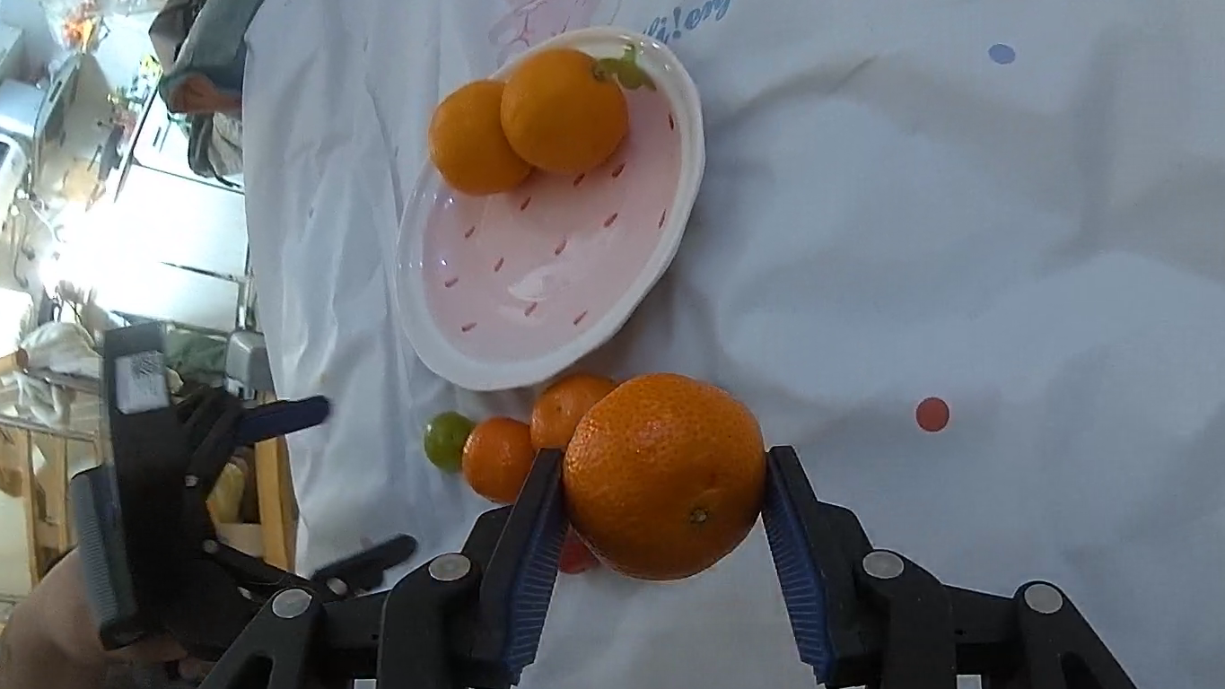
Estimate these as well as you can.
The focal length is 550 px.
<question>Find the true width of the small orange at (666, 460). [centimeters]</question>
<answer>3.9 cm.</answer>
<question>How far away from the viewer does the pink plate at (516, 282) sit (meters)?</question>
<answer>0.284 m.</answer>
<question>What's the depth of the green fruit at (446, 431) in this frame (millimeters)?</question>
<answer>258 mm.</answer>
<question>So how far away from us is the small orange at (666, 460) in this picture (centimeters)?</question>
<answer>9.7 cm.</answer>
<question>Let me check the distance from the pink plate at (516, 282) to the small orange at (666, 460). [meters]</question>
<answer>0.208 m.</answer>
